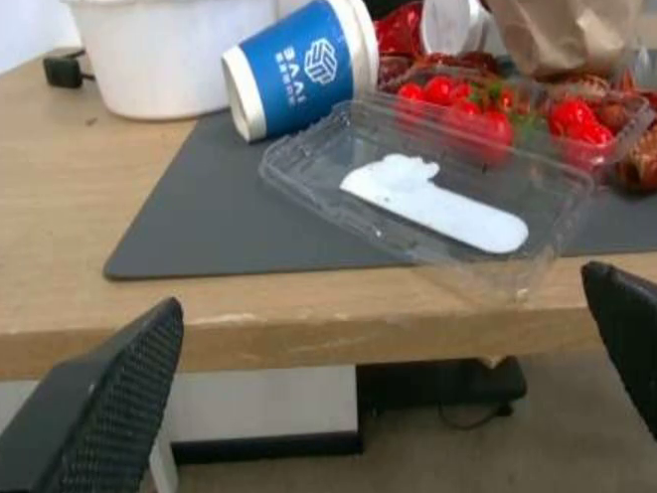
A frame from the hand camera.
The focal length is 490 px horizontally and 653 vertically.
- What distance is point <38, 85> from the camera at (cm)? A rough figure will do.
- Approx. 60 cm.
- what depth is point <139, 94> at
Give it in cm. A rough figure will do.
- Approx. 45 cm.
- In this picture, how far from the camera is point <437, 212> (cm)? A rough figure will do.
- Approx. 28 cm.
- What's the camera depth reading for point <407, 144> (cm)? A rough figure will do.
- Approx. 33 cm.
